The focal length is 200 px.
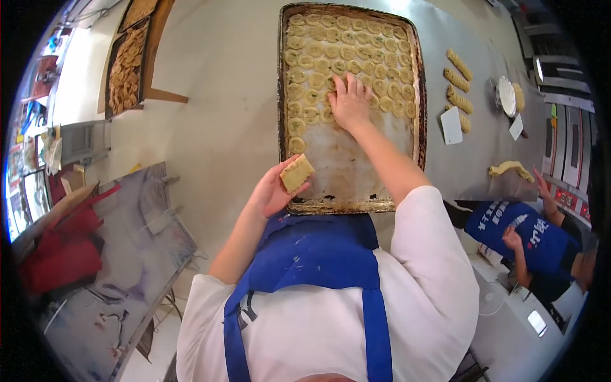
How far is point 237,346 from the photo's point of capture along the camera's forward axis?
162 millimetres

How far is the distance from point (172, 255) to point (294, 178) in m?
1.26

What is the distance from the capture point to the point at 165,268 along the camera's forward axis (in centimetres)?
98.8

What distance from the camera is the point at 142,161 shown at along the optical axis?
1.22m

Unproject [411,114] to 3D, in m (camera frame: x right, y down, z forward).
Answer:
(0.308, -0.218, 0.476)

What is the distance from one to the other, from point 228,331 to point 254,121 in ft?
4.07

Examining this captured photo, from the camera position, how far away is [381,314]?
0.542ft

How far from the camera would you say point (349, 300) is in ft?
0.63

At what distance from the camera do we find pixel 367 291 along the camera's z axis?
19.3 centimetres

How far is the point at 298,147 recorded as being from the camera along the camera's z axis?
0.50m

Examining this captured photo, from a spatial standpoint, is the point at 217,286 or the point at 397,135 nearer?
the point at 217,286

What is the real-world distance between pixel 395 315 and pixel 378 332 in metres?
0.03

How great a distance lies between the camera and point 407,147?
0.51 metres

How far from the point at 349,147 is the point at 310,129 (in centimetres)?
11.5

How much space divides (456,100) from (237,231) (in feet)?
2.56

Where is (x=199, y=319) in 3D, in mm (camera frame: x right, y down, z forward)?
(-177, 216, 234)

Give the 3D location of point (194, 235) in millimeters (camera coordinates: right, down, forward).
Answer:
(-917, 383, 1383)

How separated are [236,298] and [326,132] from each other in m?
0.43

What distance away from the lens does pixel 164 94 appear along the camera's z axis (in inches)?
32.19
